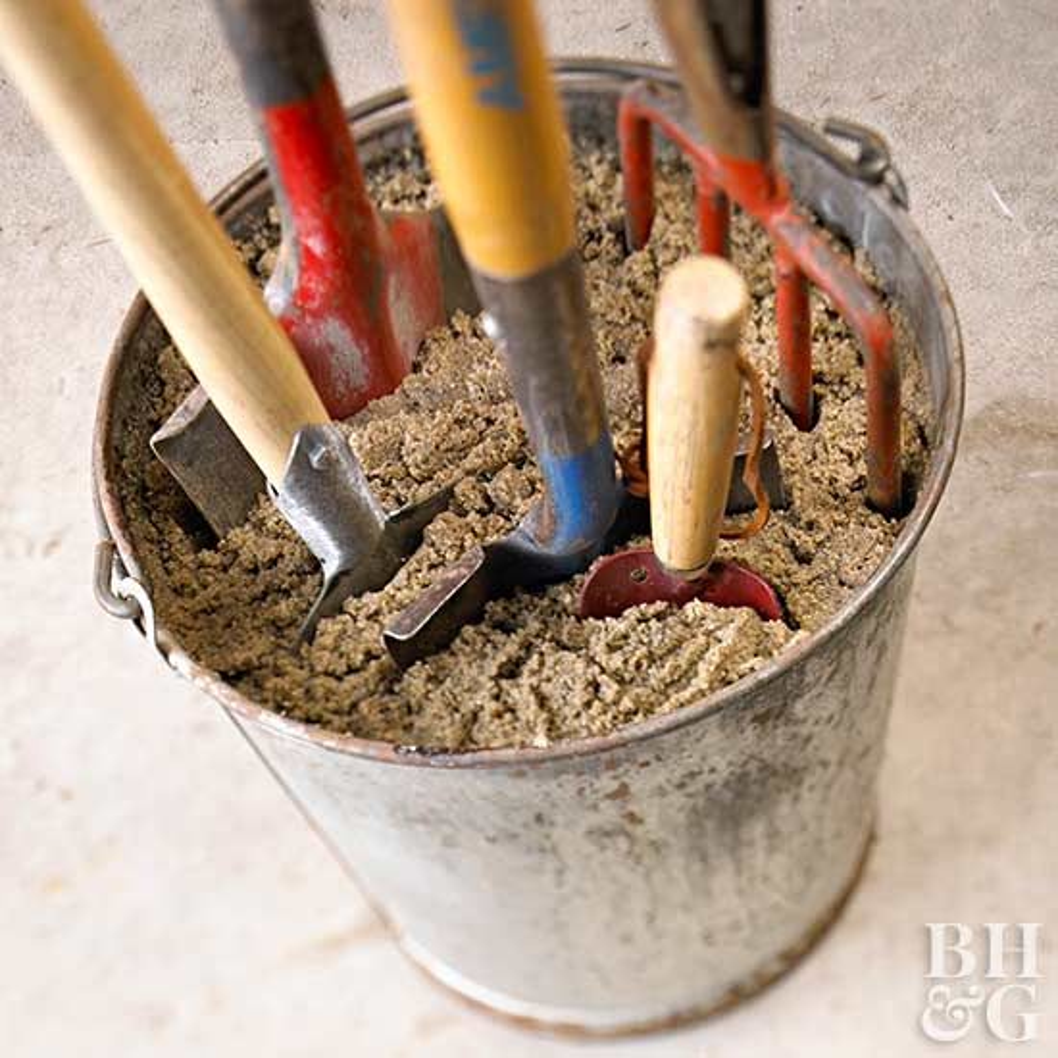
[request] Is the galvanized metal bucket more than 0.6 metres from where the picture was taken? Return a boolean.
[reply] true
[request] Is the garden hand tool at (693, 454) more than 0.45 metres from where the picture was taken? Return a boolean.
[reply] true
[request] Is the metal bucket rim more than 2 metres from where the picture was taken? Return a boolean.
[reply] false
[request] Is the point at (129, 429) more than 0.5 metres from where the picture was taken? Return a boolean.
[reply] true
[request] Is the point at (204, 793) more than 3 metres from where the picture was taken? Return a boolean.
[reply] false
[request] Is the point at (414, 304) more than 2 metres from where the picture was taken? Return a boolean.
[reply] false
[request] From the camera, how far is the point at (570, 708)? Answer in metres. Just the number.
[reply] 0.821
